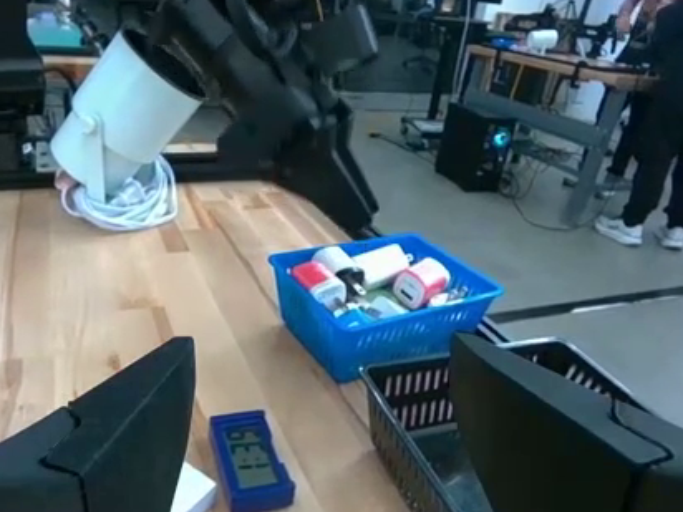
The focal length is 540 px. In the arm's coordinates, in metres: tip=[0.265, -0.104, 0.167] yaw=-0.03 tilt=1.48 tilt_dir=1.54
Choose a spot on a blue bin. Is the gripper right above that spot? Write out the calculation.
Blue bin: at (411, 335)
Spot straight below the gripper: below the image
Offset right in the image ≈ 0.087 m
Offset up in the image ≈ 0.236 m
Image right, in the arm's axes = (cos(yaw), sin(yaw)) = (cos(-0.03), sin(-0.03)) = (1.000, -0.030)
Image up, in the arm's axes = (-sin(yaw), cos(yaw)) = (0.030, 1.000)
Move = offset right × image right + offset up × image up = 0.087 × (1.000, -0.030) + 0.236 × (0.030, 1.000) = (0.094, 0.233) m
Target = tip + move = (0.265, -0.104) + (0.094, 0.233) = (0.359, 0.129) m
Distance to move = √(0.094² + 0.233²) = 0.251 m
Lined up (within 0.02 m)? 0.251 ≥ 0.02, so no
